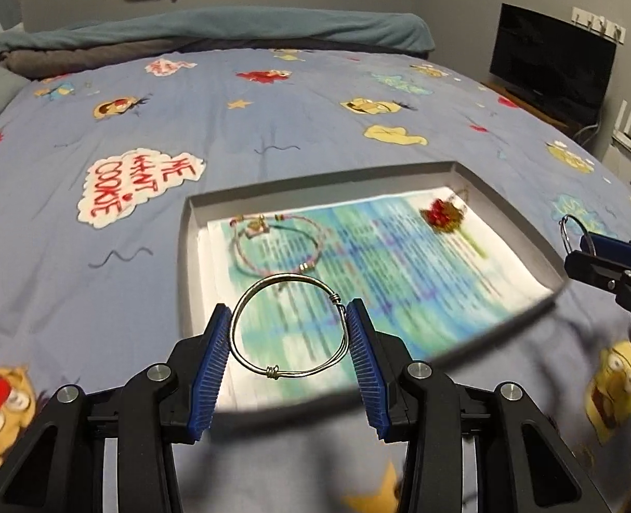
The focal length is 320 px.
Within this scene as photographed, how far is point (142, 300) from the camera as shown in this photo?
0.693 ft

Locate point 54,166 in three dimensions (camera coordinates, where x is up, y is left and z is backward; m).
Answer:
(0.117, 0.355, -0.317)

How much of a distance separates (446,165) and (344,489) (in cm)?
32.6

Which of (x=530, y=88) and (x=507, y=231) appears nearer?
(x=507, y=231)

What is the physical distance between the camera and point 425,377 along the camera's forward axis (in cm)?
7.5

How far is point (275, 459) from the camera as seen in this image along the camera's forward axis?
0.149 meters

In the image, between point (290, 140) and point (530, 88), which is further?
point (530, 88)

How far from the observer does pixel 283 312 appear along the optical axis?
0.221 m

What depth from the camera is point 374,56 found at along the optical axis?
3.135 feet

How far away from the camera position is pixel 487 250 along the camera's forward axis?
0.915 feet

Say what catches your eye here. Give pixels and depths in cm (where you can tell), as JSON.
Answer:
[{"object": "thin pink cord bracelet", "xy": [277, 245]}, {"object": "grey tray", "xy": [495, 213], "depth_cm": 29.4}, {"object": "bed", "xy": [47, 211], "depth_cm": 25.6}]

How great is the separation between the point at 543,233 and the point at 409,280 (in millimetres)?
208

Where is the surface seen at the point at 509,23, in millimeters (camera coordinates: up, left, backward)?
(1185, -1069, -1119)

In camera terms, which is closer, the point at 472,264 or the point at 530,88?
the point at 472,264

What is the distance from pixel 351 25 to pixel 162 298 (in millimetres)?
1180

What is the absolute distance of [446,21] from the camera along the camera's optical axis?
164.5 centimetres

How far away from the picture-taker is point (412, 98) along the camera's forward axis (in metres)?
0.621

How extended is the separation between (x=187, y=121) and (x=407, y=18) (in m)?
1.112
